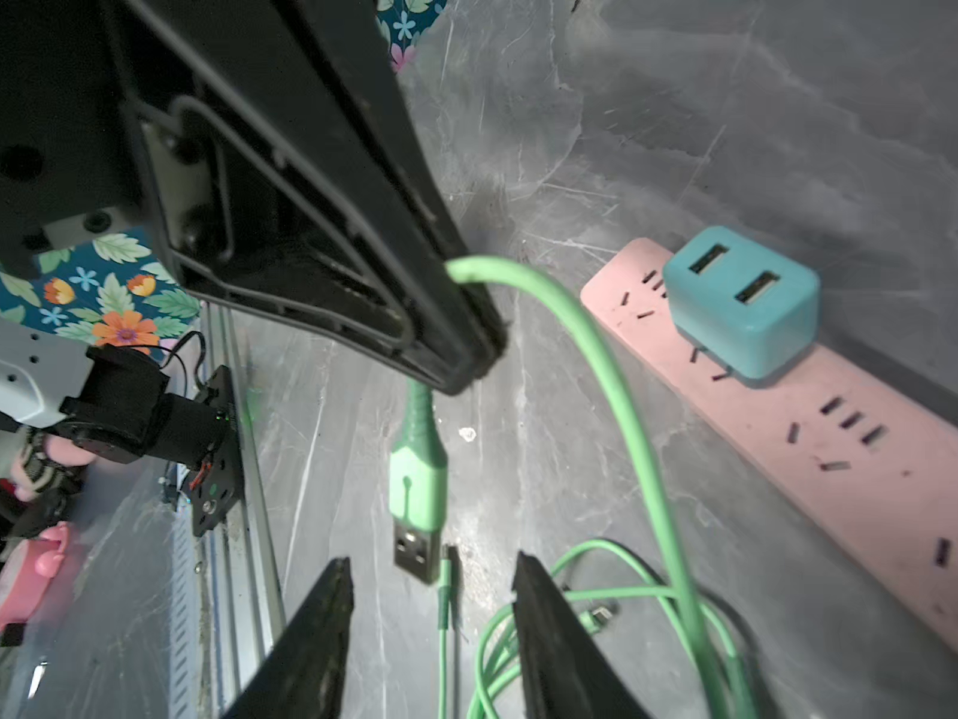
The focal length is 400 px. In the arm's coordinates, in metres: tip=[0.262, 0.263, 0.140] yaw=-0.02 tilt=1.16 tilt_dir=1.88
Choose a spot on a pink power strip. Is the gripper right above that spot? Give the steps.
Pink power strip: at (852, 448)
Spot straight below the gripper: (590, 611)
Offset right in the image ≈ 0.101 m
Offset up in the image ≈ 0.039 m
Image right, in the arm's axes = (cos(yaw), sin(yaw)) = (cos(-0.02), sin(-0.02)) = (1.000, -0.020)
Image up, in the arm's axes = (-sin(yaw), cos(yaw)) = (0.020, 1.000)
Move = offset right × image right + offset up × image up = 0.101 × (1.000, -0.020) + 0.039 × (0.020, 1.000) = (0.102, 0.037) m
Target = tip + move = (0.262, 0.263) + (0.102, 0.037) = (0.364, 0.300) m
Length of the move = √(0.102² + 0.037²) = 0.109 m
Lined up (within 0.02 m)? 0.109 ≥ 0.02, so no
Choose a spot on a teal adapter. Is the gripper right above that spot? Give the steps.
Teal adapter: at (742, 304)
Spot straight below the gripper: (590, 611)
Offset right in the image ≈ 0.086 m
Offset up in the image ≈ 0.072 m
Image right, in the arm's axes = (cos(yaw), sin(yaw)) = (cos(-0.02), sin(-0.02)) = (1.000, -0.020)
Image up, in the arm's axes = (-sin(yaw), cos(yaw)) = (0.020, 1.000)
Move = offset right × image right + offset up × image up = 0.086 × (1.000, -0.020) + 0.072 × (0.020, 1.000) = (0.087, 0.070) m
Target = tip + move = (0.262, 0.263) + (0.087, 0.070) = (0.349, 0.333) m
Length of the move = √(0.087² + 0.070²) = 0.112 m
Lined up (within 0.02 m)? 0.112 ≥ 0.02, so no
